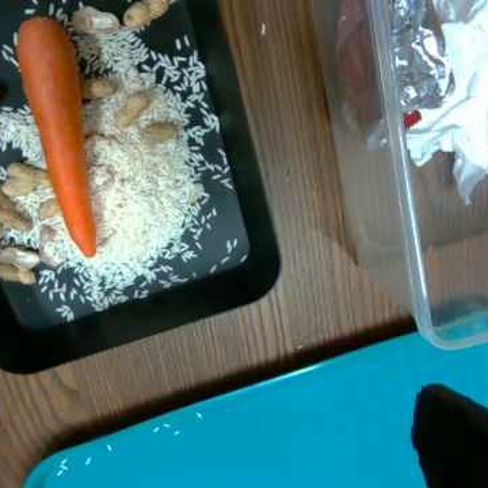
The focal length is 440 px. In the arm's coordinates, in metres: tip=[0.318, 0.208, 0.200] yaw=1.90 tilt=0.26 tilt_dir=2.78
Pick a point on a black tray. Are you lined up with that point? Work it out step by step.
Black tray: pixel (29, 343)
Going straight down, the gripper lands at: (154, 219)
Error right in the picture ≈ -0.085 m
Error up in the picture ≈ -0.081 m
Picture right, in the arm's axes = (cos(yaw), sin(yaw)) = (cos(1.90), sin(1.90)) = (-0.323, 0.946)
Picture up, in the arm's axes = (-sin(yaw), cos(yaw)) = (-0.946, -0.323)
Move = error right · picture right + error up · picture up = -0.085 · (-0.323, 0.946) + (-0.081) · (-0.946, -0.323) = (0.104, -0.054) m
Target = tip + move = (0.318, 0.208) + (0.104, -0.054) = (0.422, 0.154) m
Length of the move = √(0.104² + (-0.054)²) = 0.117 m
Lined up (within 0.02 m)? 0.117 ≥ 0.02, so no
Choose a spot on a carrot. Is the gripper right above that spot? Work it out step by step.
Carrot: pixel (46, 52)
Going straight down, the gripper lands at: (154, 219)
Error right in the picture ≈ -0.055 m
Error up in the picture ≈ 0.096 m
Picture right, in the arm's axes = (cos(yaw), sin(yaw)) = (cos(1.90), sin(1.90)) = (-0.323, 0.946)
Picture up, in the arm's axes = (-sin(yaw), cos(yaw)) = (-0.946, -0.323)
Move = error right · picture right + error up · picture up = -0.055 · (-0.323, 0.946) + 0.096 · (-0.946, -0.323) = (-0.073, -0.083) m
Target = tip + move = (0.318, 0.208) + (-0.073, -0.083) = (0.245, 0.125) m
Length of the move = √((-0.073)² + (-0.083)²) = 0.111 m
Lined up (within 0.02 m)? 0.111 ≥ 0.02, so no
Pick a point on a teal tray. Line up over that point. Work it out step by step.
Teal tray: pixel (308, 429)
Going straight down, the gripper lands at: (154, 219)
Error right in the picture ≈ 0.119 m
Error up in the picture ≈ -0.176 m
Picture right, in the arm's axes = (cos(yaw), sin(yaw)) = (cos(1.90), sin(1.90)) = (-0.323, 0.946)
Picture up, in the arm's axes = (-sin(yaw), cos(yaw)) = (-0.946, -0.323)
Move = error right · picture right + error up · picture up = 0.119 · (-0.323, 0.946) + (-0.176) · (-0.946, -0.323) = (0.128, 0.169) m
Target = tip + move = (0.318, 0.208) + (0.128, 0.169) = (0.446, 0.377) m
Length of the move = √(0.128² + 0.169²) = 0.212 m
Lined up to begin with (within 0.02 m)? 0.212 ≥ 0.02, so no
